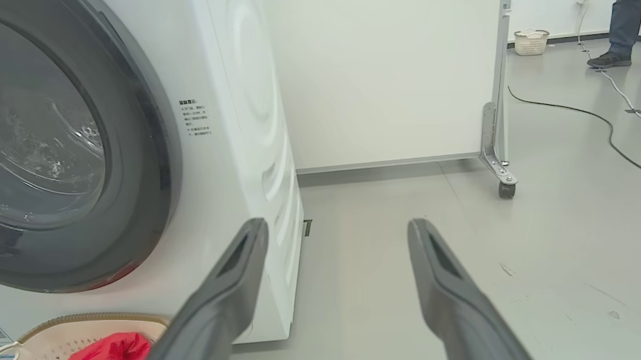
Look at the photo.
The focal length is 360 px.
Is the machine located at (243, 123) farther from the camera than point (623, 75)?
A) No
B) Yes
A

How far does point (67, 118) lie from the point of view of this shot?
A) 67 cm
B) 44 cm
C) 18 cm
D) 28 cm
B

Report the depth value at point (6, 240).
A) 23 cm
B) 89 cm
C) 46 cm
C

